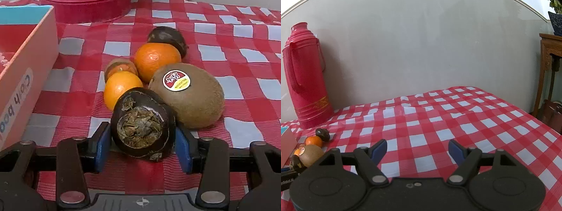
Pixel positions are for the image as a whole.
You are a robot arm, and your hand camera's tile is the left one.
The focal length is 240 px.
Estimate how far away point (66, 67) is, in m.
0.239
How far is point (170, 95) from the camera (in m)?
0.154
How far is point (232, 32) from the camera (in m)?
0.314
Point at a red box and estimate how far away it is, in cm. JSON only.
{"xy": [21, 83], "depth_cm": 15.7}
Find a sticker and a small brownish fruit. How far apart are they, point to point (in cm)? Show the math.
Sticker: at (176, 81), depth ≈ 16.1 cm
Small brownish fruit: at (121, 68), depth ≈ 19.5 cm
Difference in the image plane ≈ 4.1 cm
Depth difference = 19.5 - 16.1 = 3.4 cm
Distance = sqrt(difference in the image plane^2 + depth difference^2) = sqrt(4.1^2 + 3.4^2) = 5.3 cm
